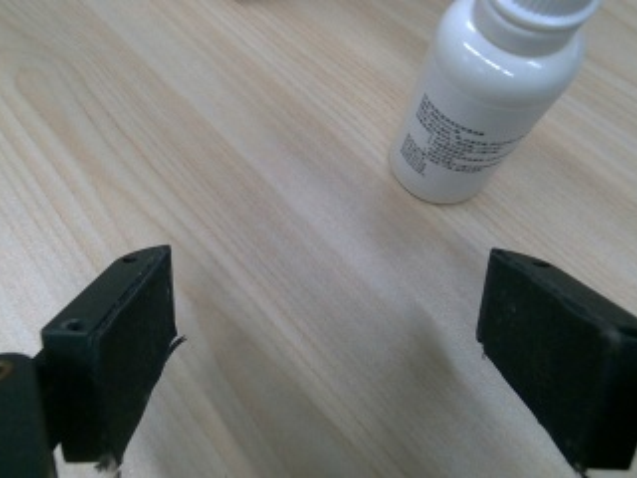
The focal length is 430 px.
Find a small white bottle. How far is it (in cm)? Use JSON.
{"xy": [506, 52], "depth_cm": 8.4}
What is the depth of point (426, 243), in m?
0.126
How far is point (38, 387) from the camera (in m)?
0.063
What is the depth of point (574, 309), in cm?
6.7
